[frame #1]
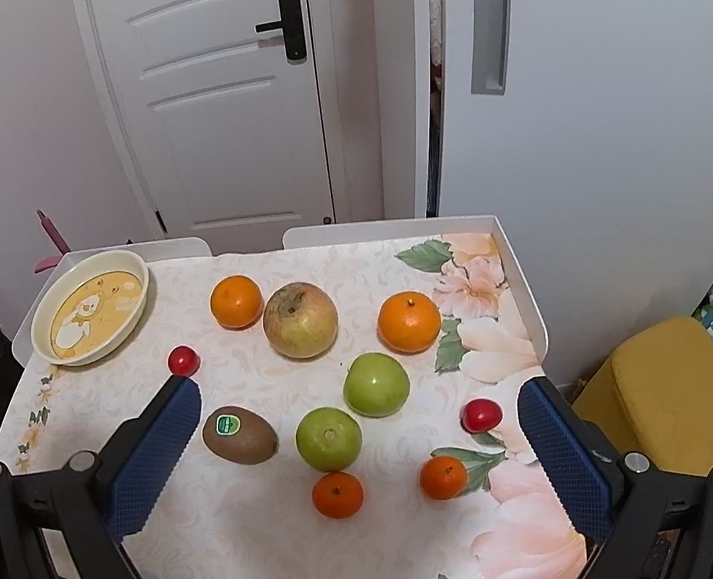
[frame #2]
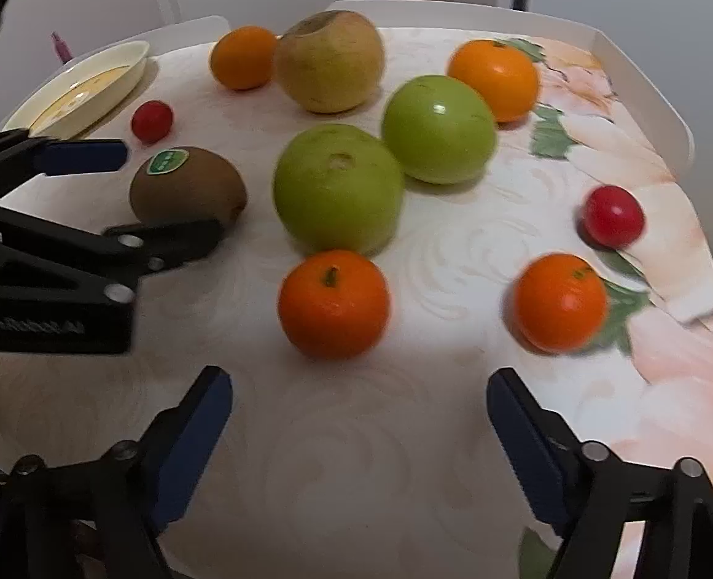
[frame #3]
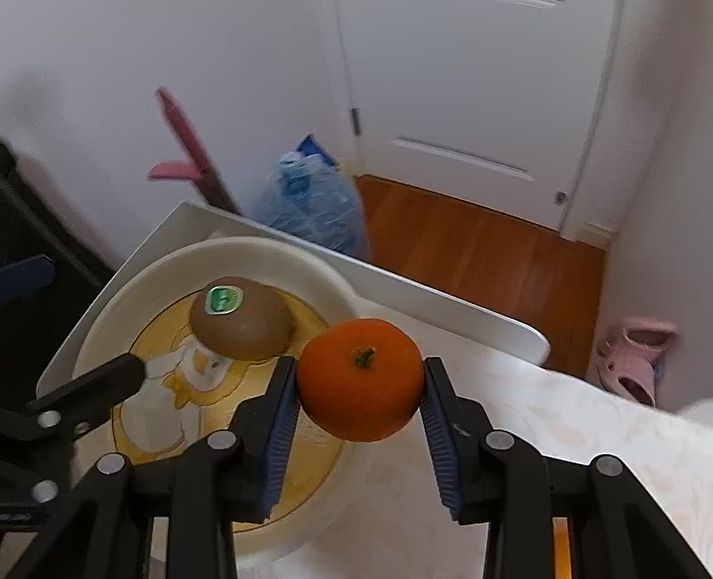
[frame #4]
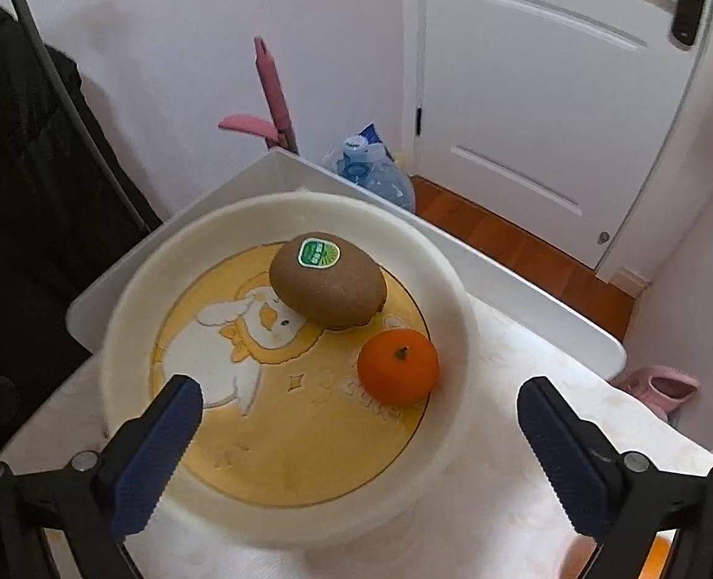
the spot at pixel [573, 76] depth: 724 mm
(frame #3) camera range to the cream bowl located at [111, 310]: 219 mm
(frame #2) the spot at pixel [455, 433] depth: 116 mm
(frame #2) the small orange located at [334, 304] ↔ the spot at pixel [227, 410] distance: 47 mm
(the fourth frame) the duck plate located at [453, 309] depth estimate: 187 mm
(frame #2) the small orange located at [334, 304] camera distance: 116 mm
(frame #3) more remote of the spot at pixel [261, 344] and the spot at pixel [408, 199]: the spot at pixel [408, 199]
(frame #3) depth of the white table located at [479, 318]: 190 mm
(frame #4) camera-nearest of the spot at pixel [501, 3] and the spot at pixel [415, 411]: the spot at pixel [415, 411]
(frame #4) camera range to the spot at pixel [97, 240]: 421 mm
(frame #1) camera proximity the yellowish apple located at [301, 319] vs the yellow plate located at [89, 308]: the yellowish apple
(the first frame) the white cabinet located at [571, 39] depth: 338 mm
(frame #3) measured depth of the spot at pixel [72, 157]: 503 mm
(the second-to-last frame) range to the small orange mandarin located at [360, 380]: 102 mm
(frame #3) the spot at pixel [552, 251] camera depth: 1117 mm
